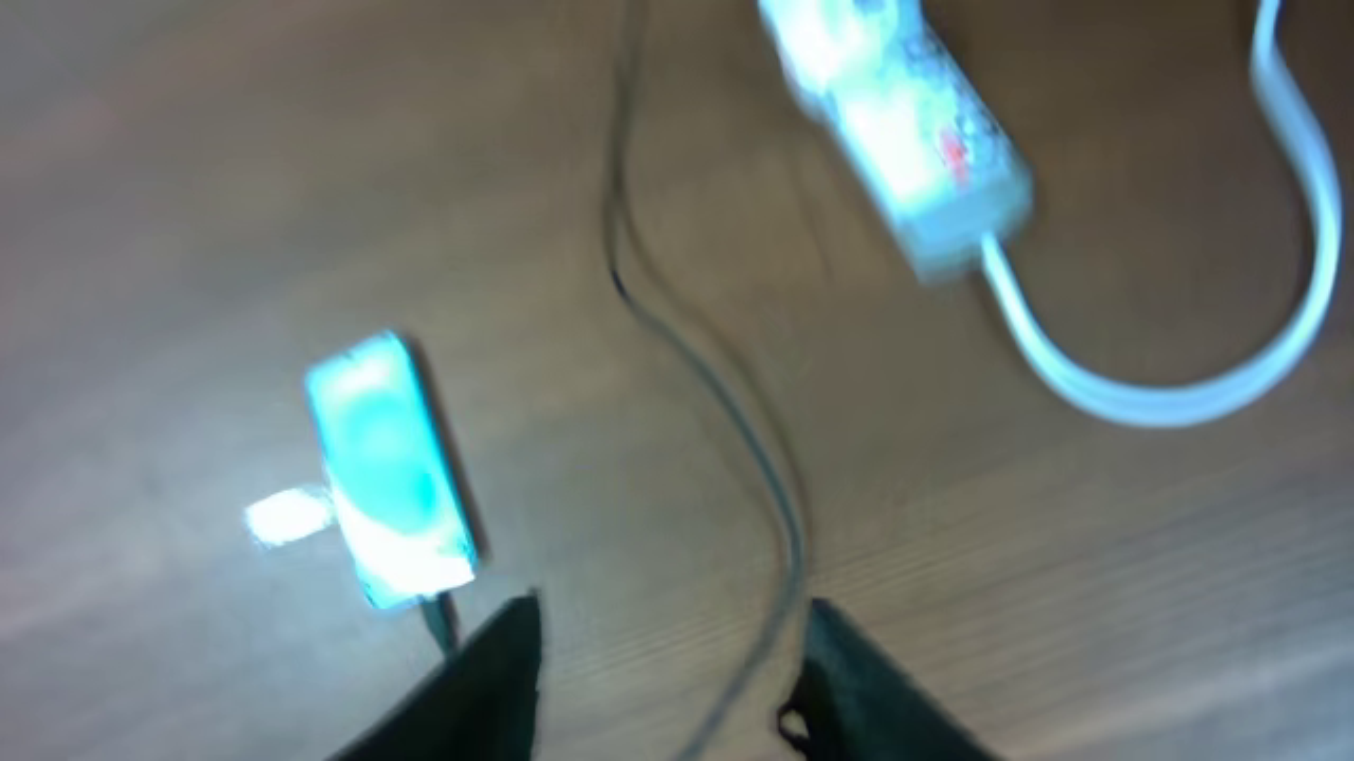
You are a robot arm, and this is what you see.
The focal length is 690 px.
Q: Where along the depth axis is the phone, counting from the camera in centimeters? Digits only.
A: 39.5
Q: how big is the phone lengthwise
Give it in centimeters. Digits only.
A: 15.4
